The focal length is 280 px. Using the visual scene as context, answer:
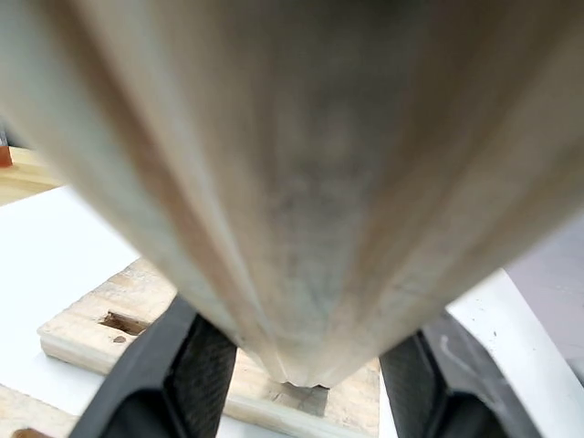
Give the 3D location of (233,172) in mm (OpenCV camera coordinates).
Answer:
(-10, -10, 42)

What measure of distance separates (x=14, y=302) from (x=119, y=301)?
0.375 ft

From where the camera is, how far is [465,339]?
0.201ft

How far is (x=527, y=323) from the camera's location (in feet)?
0.97

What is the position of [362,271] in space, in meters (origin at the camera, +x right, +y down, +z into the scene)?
(0.012, 0.006, 0.053)

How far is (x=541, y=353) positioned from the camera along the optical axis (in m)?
0.26

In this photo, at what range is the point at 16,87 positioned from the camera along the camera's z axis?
0.116 feet

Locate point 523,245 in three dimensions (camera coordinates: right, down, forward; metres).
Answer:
(0.038, 0.001, 0.047)

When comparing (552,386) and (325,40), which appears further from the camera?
(552,386)

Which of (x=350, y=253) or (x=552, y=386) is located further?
(x=552, y=386)

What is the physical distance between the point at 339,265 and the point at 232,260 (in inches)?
0.82

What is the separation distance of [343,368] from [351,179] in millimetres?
63

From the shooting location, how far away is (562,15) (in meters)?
0.03

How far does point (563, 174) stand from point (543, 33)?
0.061ft

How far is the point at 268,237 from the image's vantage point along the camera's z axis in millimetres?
48

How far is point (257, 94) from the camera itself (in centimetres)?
3.7

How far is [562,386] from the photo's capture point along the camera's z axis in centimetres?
22.9

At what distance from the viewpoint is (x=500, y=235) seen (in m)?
0.04

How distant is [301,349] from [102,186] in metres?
0.06

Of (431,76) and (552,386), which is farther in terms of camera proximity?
(552,386)

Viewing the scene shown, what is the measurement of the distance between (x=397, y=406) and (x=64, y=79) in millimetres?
92
